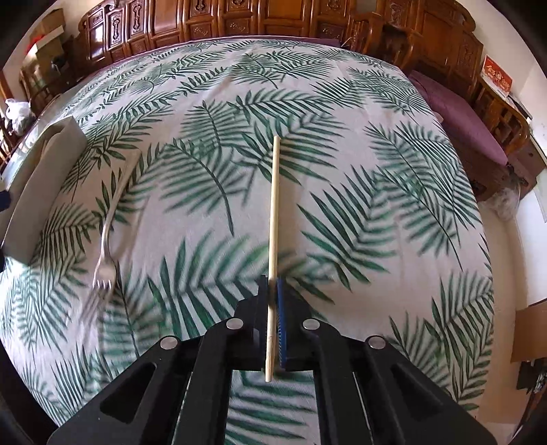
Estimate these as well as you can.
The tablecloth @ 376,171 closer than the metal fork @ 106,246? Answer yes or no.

no

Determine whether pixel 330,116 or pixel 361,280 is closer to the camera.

Closer: pixel 361,280

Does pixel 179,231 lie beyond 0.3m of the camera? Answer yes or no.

no

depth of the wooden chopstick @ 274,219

Its depth is about 0.147m.

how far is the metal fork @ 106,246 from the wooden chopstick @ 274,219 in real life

Just about 0.143m.

